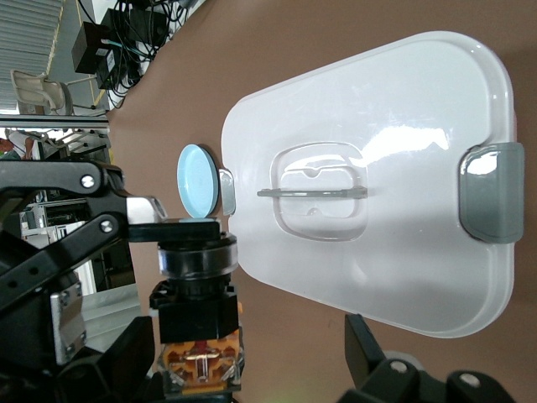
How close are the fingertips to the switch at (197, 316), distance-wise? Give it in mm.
About 32 mm

